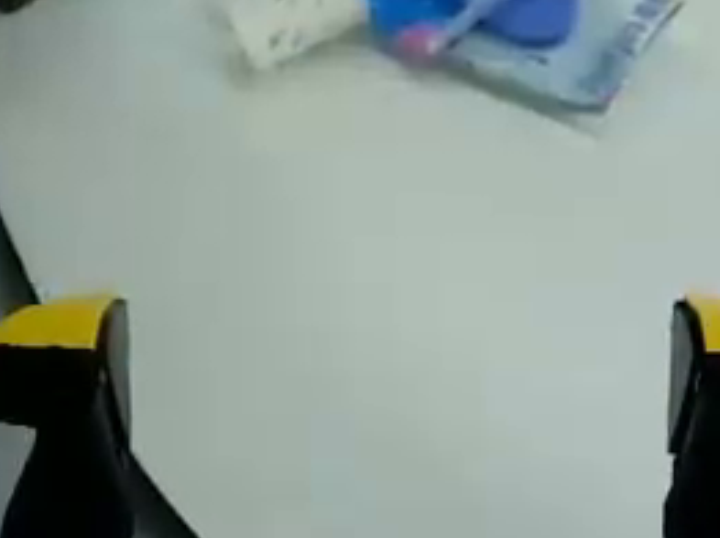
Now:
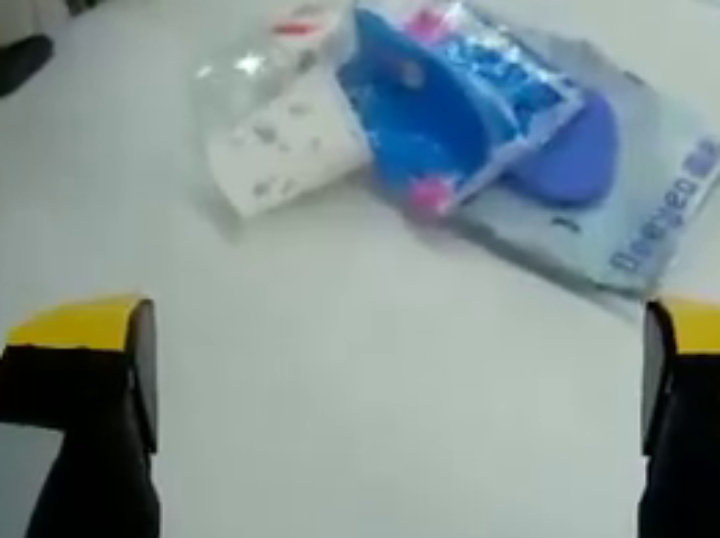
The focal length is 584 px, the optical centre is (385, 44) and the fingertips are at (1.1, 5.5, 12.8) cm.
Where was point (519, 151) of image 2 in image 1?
out of view
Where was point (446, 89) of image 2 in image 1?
out of view
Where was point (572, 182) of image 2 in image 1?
[541, 28]
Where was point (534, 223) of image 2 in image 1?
[509, 59]
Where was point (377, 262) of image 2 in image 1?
[374, 97]
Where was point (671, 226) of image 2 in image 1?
[624, 54]
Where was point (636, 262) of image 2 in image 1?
[596, 84]
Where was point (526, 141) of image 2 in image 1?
out of view
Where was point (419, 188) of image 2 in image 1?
[410, 36]
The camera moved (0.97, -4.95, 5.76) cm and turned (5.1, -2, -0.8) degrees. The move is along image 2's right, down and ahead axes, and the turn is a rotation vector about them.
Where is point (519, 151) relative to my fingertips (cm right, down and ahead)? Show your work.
Same point in image 1: out of view, so can't triangulate
Estimated depth ≈ 27.0 cm
Right of the camera ≈ 6.4 cm
Down from the camera ≈ 5.1 cm
From the fingertips = (right, down, depth) − fingertips = (6.4, 5.1, 27.0) − (1.1, 5.5, 12.8) = (5.3, -0.4, 14.2) cm
Is that point where the fingertips would close? no
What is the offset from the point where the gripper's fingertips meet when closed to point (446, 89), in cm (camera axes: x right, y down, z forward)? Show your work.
Same point in image 1: out of view, so can't triangulate
Estimated depth ≈ 31.6 cm
Right of the camera = (x − centre x) × depth / focal length = (446 − 385) × 31.6 / 584 = 3.3 cm
Down from the camera = (y − centre y) × depth / focal length = (89 − 44) × 31.6 / 584 = 2.4 cm
From the fingertips = (right, down, depth) − fingertips = (3.3, 2.4, 31.6) − (1.1, 5.5, 12.8) = (2.2, -3.1, 18.8) cm
Is that point where the fingertips would close? no
